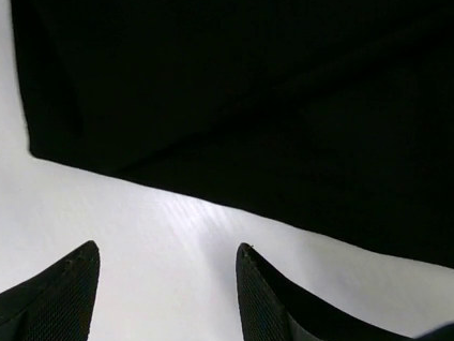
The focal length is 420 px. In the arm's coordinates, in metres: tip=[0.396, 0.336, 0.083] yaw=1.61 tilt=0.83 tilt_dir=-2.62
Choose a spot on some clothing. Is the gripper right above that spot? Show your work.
Clothing: at (321, 88)
Where the gripper would land: (232, 218)
Gap right in the picture: about 0.039 m
Gap up in the picture: about 0.060 m
Picture right, in the arm's axes = (cos(yaw), sin(yaw)) = (cos(1.61), sin(1.61)) = (-0.039, 0.999)
Picture up, in the arm's axes = (-sin(yaw), cos(yaw)) = (-0.999, -0.039)
Move = gap right * picture right + gap up * picture up = 0.039 * (-0.039, 0.999) + 0.060 * (-0.999, -0.039) = (-0.061, 0.037) m
New position = tip + move = (0.396, 0.336) + (-0.061, 0.037) = (0.335, 0.373) m
Length of the move = sqrt((-0.061)^2 + 0.037^2) = 0.071 m
Lined up (within 0.02 m)? 0.071 >= 0.02, so no
